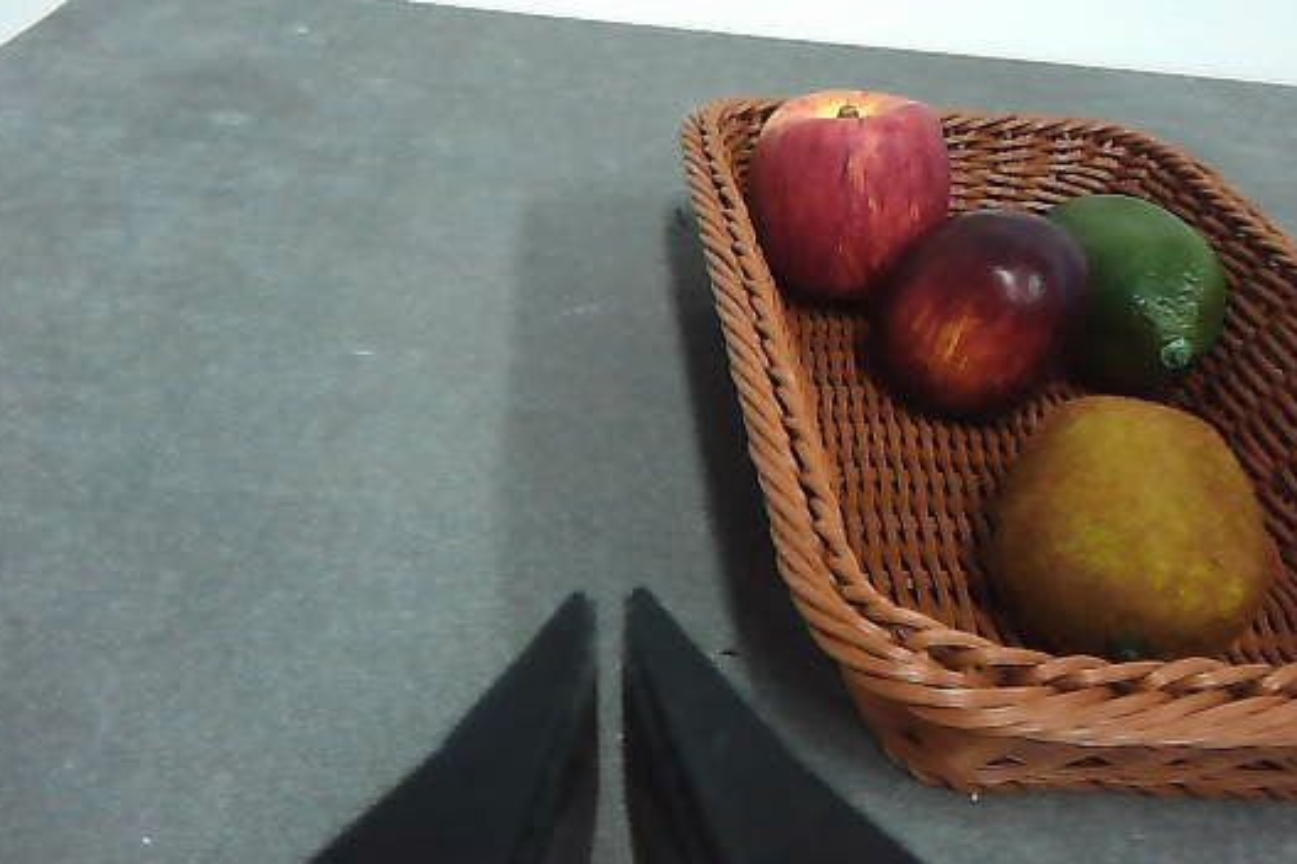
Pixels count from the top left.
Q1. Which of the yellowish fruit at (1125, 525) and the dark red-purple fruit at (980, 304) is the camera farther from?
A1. dark red-purple fruit

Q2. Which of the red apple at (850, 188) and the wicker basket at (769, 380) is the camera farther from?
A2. red apple

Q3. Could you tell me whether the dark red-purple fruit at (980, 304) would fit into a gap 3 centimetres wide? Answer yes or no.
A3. no

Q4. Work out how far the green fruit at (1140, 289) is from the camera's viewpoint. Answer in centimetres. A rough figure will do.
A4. 35

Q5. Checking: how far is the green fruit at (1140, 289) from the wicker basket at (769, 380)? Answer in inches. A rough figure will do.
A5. 6

